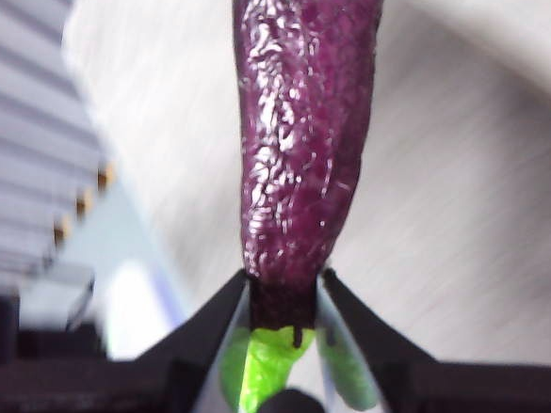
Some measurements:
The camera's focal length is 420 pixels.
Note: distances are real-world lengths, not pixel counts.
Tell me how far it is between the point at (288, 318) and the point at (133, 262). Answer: ~28.6 cm
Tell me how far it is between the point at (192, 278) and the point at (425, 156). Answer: ~19.5 cm
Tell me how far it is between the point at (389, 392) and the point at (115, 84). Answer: ~44.5 cm
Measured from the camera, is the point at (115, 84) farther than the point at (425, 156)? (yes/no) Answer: Yes
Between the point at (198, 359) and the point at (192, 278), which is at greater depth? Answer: The point at (192, 278)
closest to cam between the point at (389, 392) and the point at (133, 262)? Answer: The point at (389, 392)
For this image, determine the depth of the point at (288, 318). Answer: ~12.3 cm
